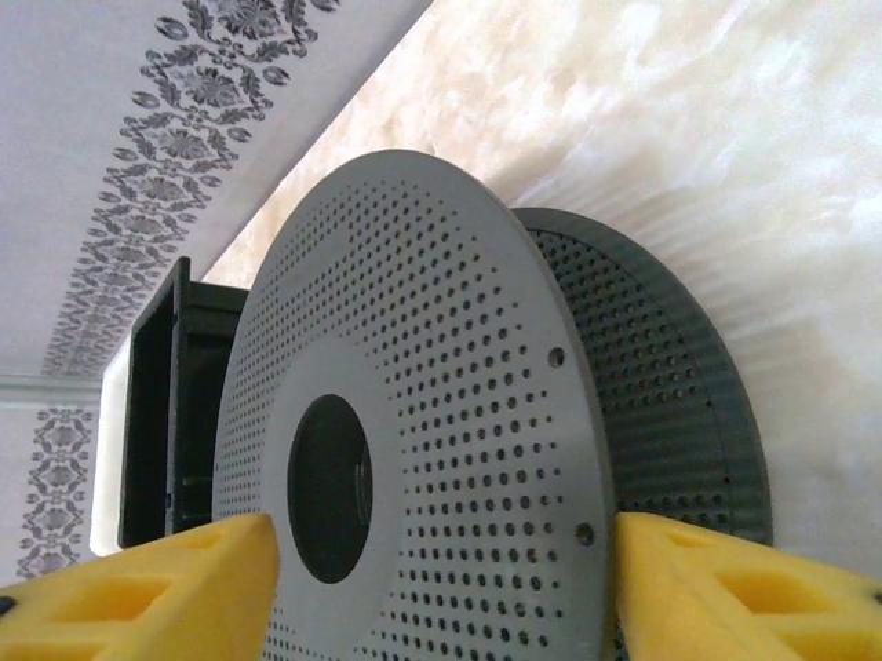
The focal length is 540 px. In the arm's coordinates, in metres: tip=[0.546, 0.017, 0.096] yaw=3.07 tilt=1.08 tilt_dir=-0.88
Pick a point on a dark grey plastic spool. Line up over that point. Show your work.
Dark grey plastic spool: at (686, 462)
Where the gripper would land: (501, 535)
Gap right in the picture ~ 0.008 m
Gap up in the picture ~ 0.013 m
Picture right, in the arm's axes = (cos(yaw), sin(yaw)) = (cos(3.07), sin(3.07)) = (-0.997, 0.072)
Picture up, in the arm's axes = (-sin(yaw), cos(yaw)) = (-0.072, -0.997)
Move = gap right * picture right + gap up * picture up = 0.008 * (-0.997, 0.072) + 0.013 * (-0.072, -0.997) = (-0.009, -0.012) m
New position = tip + move = (0.546, 0.017) + (-0.009, -0.012) = (0.537, 0.005) m
Distance to move = sqrt((-0.009)**2 + (-0.012)**2) = 0.015 m
Lined up already (within 0.02 m)? 0.015 < 0.02, so yes
